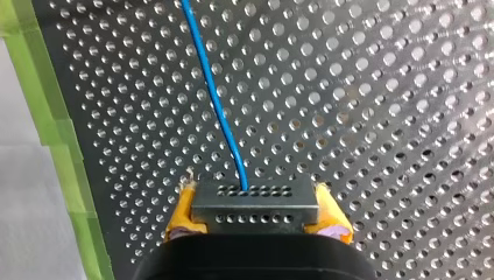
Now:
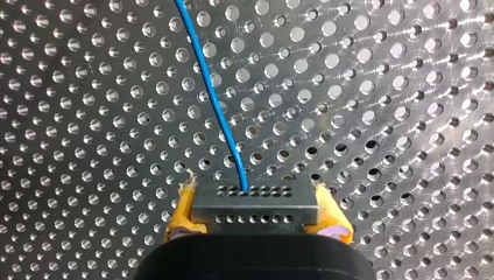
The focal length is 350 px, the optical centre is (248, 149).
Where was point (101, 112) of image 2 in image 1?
[221, 146]
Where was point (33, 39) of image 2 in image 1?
[167, 90]
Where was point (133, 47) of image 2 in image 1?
[250, 96]
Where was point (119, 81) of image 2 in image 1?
[236, 122]
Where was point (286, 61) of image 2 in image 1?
[380, 105]
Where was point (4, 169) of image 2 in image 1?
[138, 190]
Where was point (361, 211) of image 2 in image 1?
[446, 230]
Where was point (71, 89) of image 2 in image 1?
[197, 128]
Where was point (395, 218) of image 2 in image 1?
[477, 236]
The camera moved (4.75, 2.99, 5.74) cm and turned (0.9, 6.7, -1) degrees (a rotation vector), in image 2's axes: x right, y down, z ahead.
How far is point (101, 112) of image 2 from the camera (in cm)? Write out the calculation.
In image 1: (221, 146)
Lens distortion: small
Corrected for the turn = (221, 146) rotated by (-0.9, -6.7, 1) degrees = (179, 151)
Disparity in x = 179 - 101 = 78 px
Pixels from centre = 179 - 248 = -69 px
Depth = (focal length * move right - pixels from centre * move ahead) / disparity = (350 * 4.75 - (-69) * 5.74) / 78 = (1662.5 - (-396.06)) / 78 = 2058.56 / 78 = 26.4 cm
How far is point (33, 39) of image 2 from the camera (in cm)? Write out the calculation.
In image 1: (167, 90)
Lens distortion: small
Corrected for the turn = (167, 90) rotated by (-0.9, -6.7, 1) degrees = (124, 92)
Disparity in x = 124 - 33 = 91 px
Pixels from centre = 124 - 248 = -124 px
Depth = (focal length * move right - pixels from centre * move ahead) / disparity = (350 * 4.75 - (-124) * 5.74) / 91 = (1662.5 - (-711.76)) / 91 = 2374.26 / 91 = 26.1 cm
